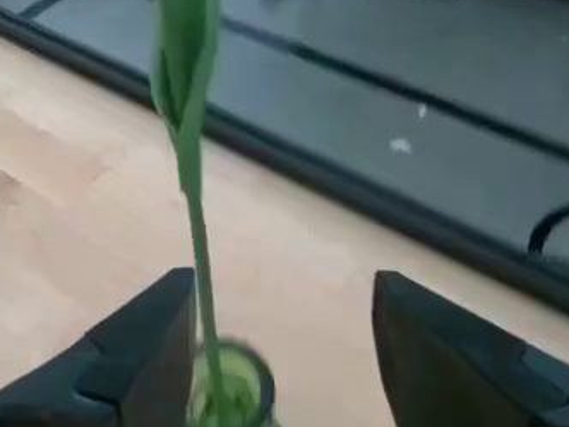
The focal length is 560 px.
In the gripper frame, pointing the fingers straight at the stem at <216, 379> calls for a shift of 0.7 in to the left and 2.5 in down.
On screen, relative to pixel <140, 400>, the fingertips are higher.
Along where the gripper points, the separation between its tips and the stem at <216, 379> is 2.0 in.
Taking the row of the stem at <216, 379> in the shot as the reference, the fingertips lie above it.
